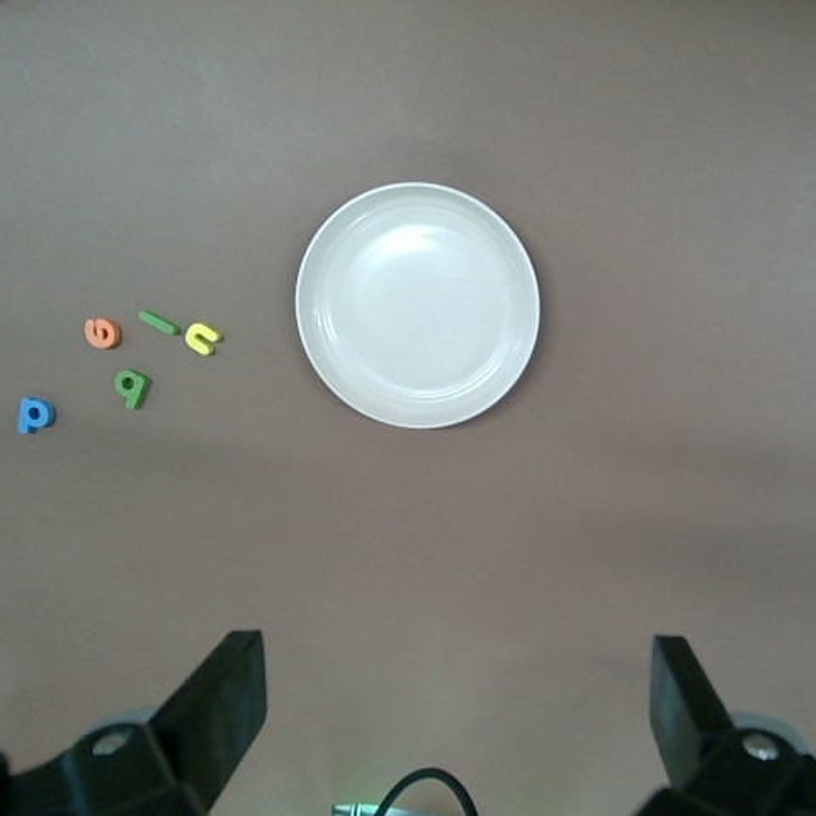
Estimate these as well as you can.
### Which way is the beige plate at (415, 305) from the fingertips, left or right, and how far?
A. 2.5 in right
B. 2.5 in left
B

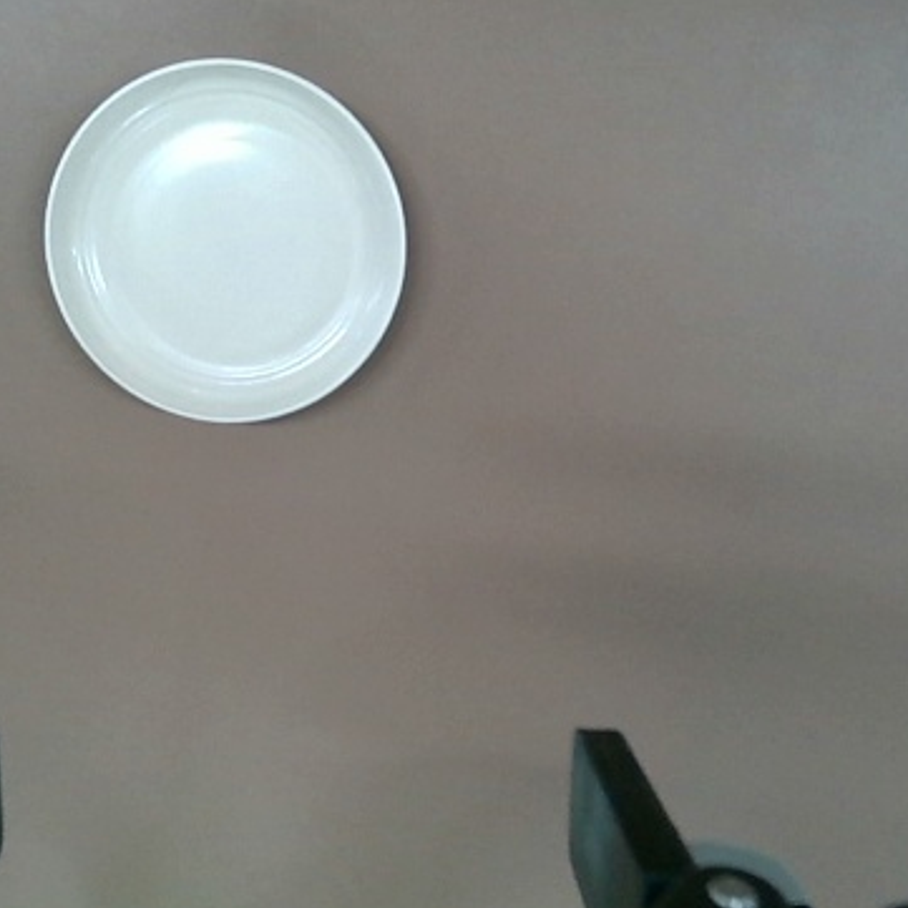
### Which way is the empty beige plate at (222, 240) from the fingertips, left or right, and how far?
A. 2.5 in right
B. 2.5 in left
B

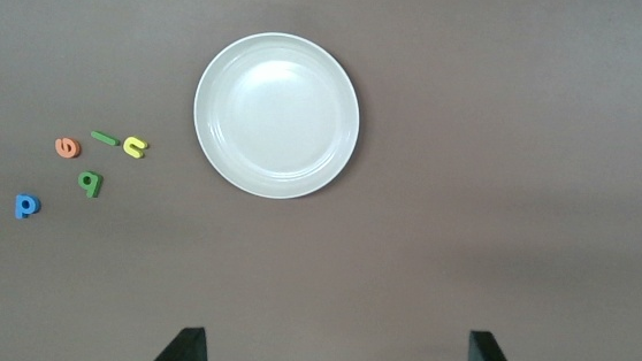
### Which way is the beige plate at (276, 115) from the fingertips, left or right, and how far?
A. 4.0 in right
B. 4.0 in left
B

